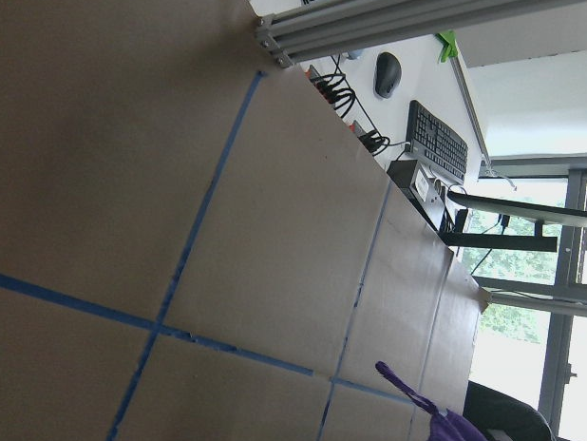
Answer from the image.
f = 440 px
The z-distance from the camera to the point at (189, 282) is 50.5 cm.
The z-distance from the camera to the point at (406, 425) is 102.2 cm.
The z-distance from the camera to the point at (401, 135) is 113.6 cm.
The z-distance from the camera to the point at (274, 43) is 55.9 cm.
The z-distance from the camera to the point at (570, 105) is 231.1 cm.
